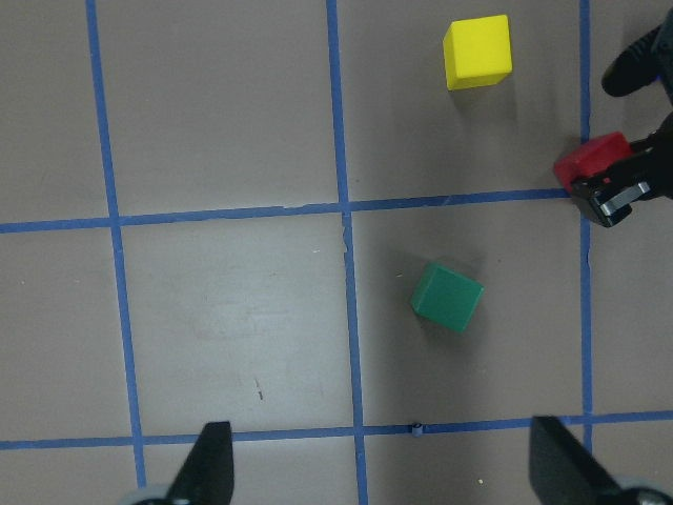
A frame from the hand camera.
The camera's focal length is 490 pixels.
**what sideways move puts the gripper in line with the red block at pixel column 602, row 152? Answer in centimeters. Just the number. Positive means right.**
21.8

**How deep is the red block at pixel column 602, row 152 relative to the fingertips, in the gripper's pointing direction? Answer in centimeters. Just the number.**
28.8

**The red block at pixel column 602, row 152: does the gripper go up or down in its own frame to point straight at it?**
up

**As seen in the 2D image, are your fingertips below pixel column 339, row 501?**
no

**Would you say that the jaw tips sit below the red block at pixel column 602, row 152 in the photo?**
yes

